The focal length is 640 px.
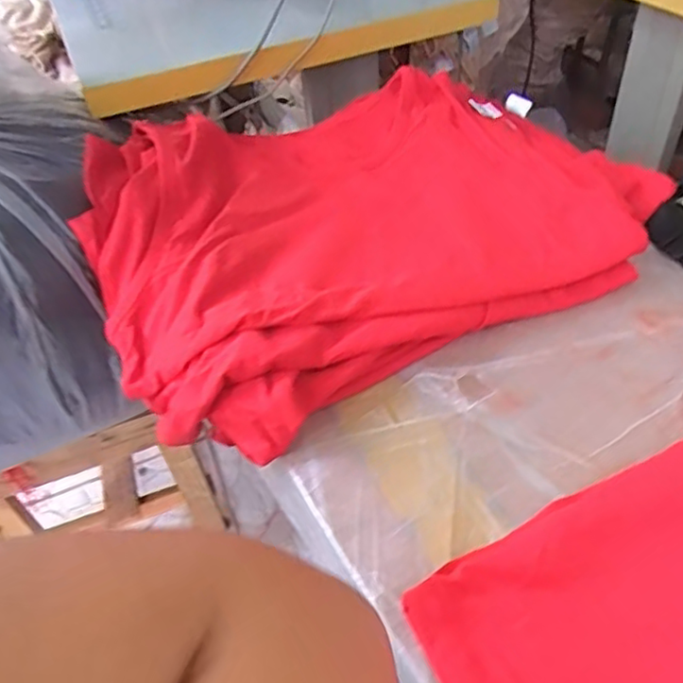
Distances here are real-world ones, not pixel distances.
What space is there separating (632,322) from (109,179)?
1.669 feet

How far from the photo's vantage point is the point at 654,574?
393mm

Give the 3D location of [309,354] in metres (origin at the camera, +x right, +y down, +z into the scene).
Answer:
(-0.025, 0.010, 0.503)

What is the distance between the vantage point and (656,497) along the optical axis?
423 mm

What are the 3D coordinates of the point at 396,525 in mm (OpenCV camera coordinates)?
(38, 128, 446)

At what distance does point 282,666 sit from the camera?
0.162m

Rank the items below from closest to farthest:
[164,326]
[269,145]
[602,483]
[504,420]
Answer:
[602,483] < [504,420] < [164,326] < [269,145]

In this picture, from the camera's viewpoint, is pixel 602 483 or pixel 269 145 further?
pixel 269 145

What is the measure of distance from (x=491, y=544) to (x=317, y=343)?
7.78 inches

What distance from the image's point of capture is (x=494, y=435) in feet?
1.607

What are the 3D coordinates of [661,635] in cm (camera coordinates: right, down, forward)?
(19.0, 17.4, 37.4)

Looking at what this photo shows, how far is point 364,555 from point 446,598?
62 mm

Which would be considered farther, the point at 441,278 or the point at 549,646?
the point at 441,278

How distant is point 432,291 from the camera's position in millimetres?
557

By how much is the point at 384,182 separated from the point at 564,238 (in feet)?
0.652

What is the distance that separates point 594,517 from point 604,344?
0.180 m

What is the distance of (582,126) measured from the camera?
6.267 feet

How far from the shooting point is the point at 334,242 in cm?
59.5

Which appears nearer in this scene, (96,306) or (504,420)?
(504,420)

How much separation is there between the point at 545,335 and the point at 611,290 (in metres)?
0.087

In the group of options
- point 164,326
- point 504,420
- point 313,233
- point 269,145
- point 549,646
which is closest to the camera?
point 549,646

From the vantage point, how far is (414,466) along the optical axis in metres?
0.476

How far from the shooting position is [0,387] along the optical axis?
24.03 inches
